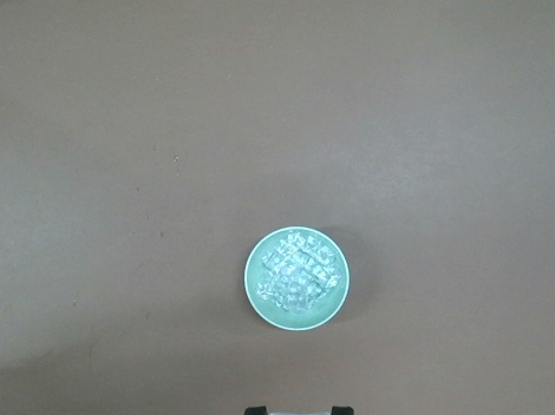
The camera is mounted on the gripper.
The span of the green bowl from edge to edge is 13.5 cm.
From where the picture was taken, the green bowl is about 60.2 cm away.
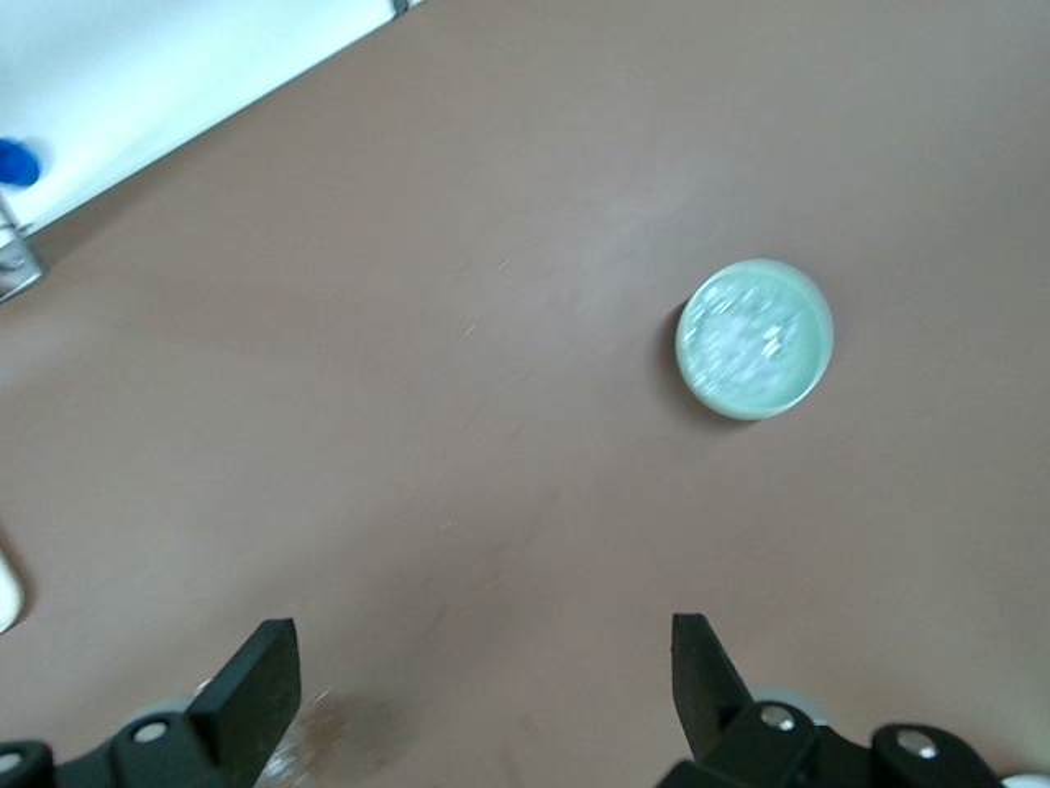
From where the picture was taken, the green bowl is about 58.0 cm away.
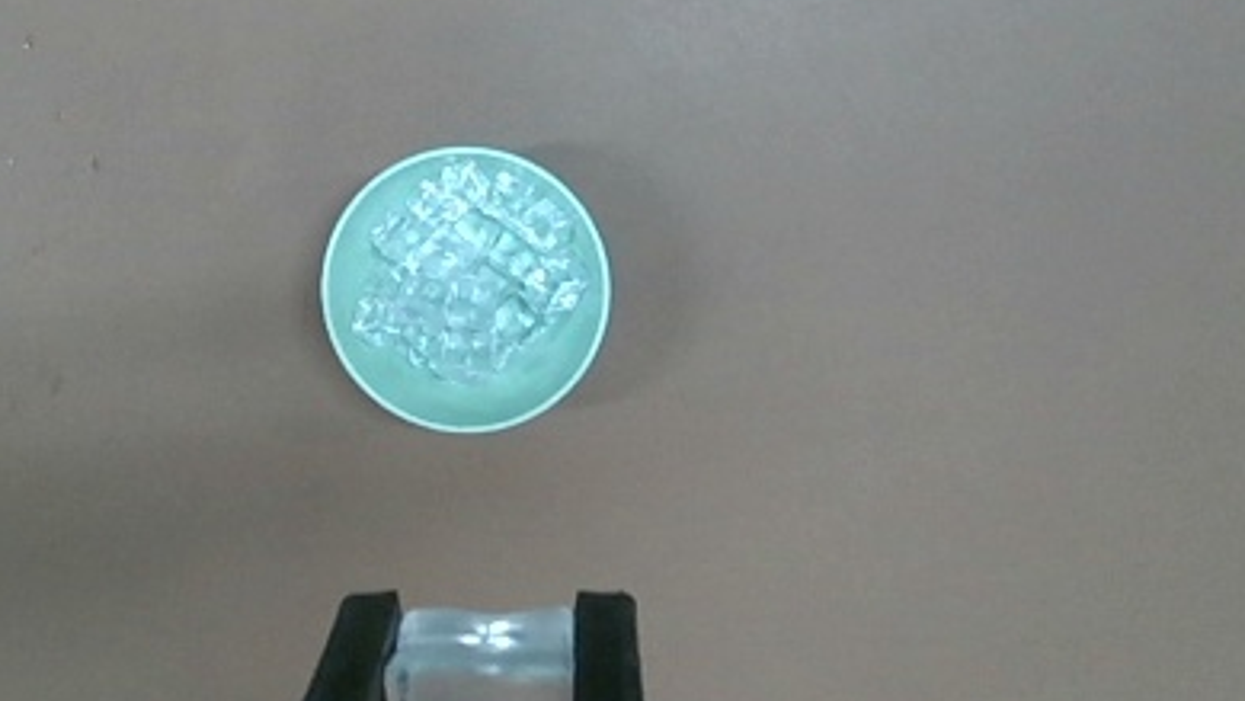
From where the picture was taken, the green bowl is about 59.1 cm away.
